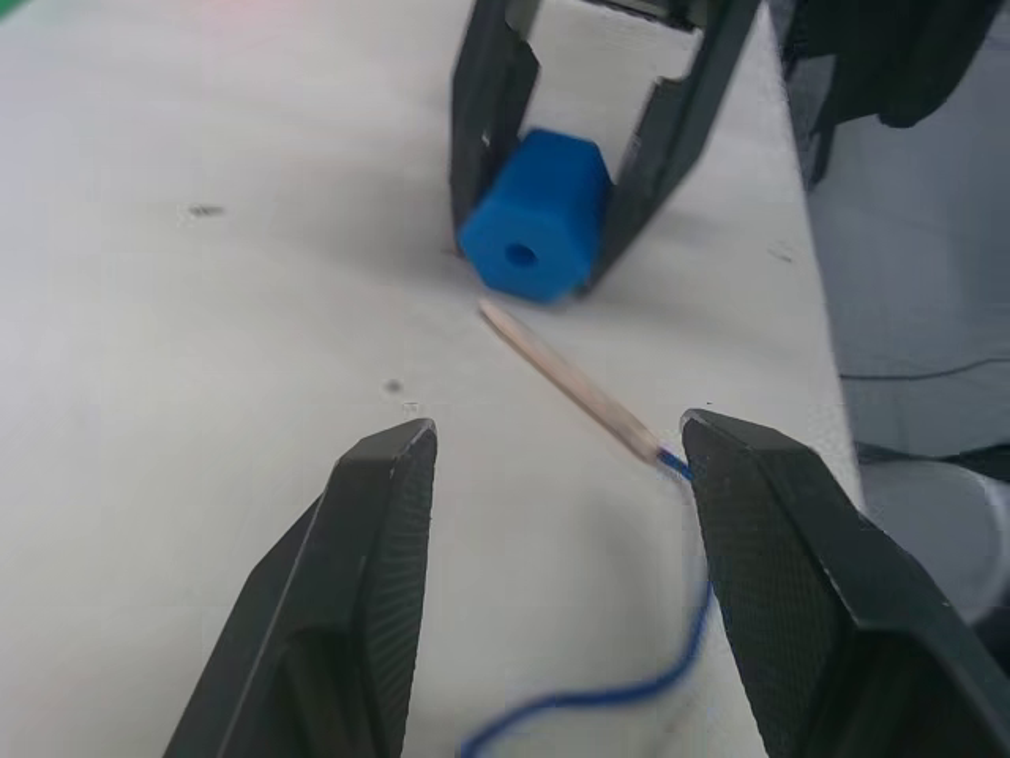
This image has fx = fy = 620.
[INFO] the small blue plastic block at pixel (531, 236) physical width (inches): 1.1
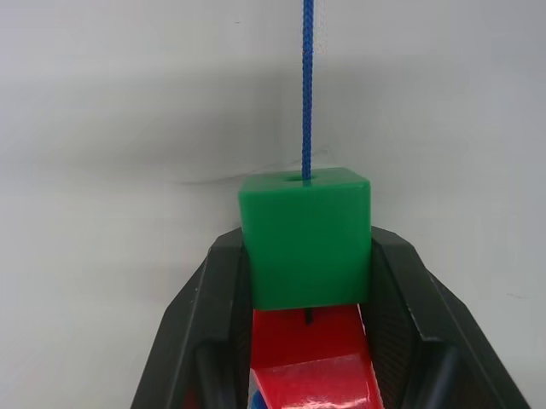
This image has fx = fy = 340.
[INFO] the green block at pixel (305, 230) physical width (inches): 1.1
